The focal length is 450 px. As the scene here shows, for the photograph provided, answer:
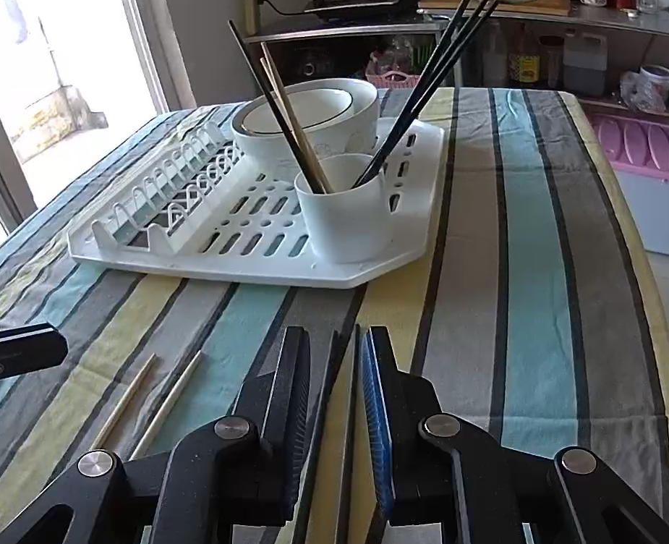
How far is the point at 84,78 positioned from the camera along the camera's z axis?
2.73 metres

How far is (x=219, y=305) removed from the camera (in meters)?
0.34

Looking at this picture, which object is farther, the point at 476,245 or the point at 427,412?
the point at 476,245

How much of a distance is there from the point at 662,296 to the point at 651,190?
31.3cm

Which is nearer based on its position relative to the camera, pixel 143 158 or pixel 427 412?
pixel 427 412

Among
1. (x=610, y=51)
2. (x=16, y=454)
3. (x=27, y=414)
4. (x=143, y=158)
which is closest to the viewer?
(x=16, y=454)

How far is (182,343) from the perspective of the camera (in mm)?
314

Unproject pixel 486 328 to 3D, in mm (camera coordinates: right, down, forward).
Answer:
(99, 39, 280)

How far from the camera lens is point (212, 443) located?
75mm

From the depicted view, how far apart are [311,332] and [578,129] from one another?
0.41m

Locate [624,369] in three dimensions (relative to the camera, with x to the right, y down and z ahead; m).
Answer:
(0.178, 0.064, 0.228)

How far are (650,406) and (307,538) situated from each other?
204mm

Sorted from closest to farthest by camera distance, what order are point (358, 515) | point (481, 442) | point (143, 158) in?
point (481, 442), point (358, 515), point (143, 158)

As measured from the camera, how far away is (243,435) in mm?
79

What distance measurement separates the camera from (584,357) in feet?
0.80

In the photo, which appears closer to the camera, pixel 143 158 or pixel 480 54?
pixel 143 158

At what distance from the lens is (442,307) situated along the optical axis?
30.2cm

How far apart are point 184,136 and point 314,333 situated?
1.578 feet

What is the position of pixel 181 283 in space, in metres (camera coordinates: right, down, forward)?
(-0.131, 0.012, 0.369)

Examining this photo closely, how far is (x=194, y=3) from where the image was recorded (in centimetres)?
117.2

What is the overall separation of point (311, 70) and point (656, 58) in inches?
50.49

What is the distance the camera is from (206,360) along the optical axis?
29.8 centimetres

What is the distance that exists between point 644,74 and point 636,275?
1.32 meters
